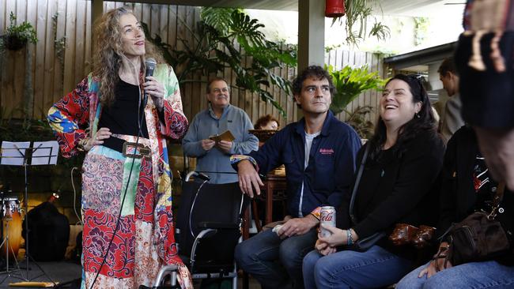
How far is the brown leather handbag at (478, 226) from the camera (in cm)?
238.1
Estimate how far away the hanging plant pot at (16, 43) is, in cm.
882.0
